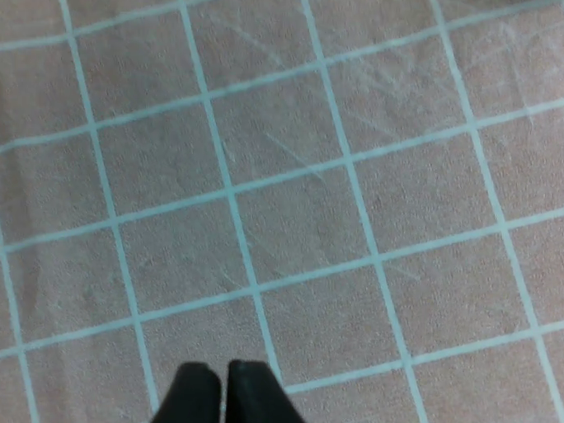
Input: How far off is the surface at (553,241) from whoever took this picture?
Output: 286 mm
Input: How far off is the surface at (35,187) from whoever took this picture?
Output: 289 mm
Input: How far off is the surface at (307,345) from whoever took this picture?
Output: 280 mm
Input: How far off is the surface at (266,218) from whoever took this picture?
Output: 288 mm
Input: How far off is the surface at (281,132) from whoever took this picture?
Output: 292 mm
